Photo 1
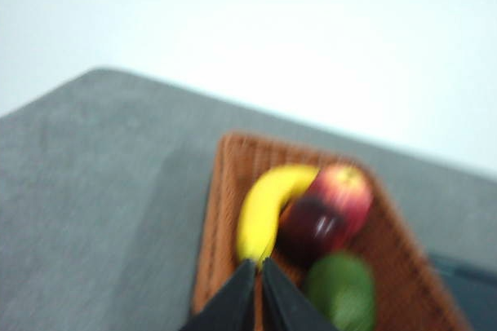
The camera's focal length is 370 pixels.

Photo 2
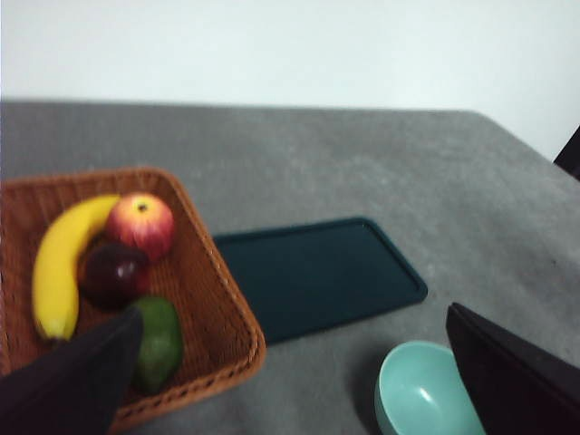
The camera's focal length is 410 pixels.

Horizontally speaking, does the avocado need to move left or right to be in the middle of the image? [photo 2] right
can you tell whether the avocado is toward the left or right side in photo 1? right
